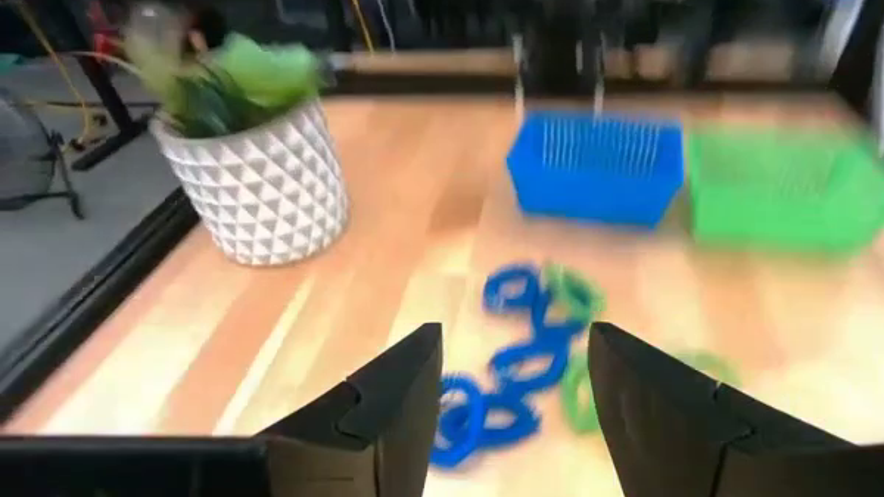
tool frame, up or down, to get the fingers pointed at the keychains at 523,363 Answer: Down.
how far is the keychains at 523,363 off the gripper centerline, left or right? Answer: 0.022 m right.
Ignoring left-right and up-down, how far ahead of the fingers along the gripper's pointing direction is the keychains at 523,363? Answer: Around 0.189 m.
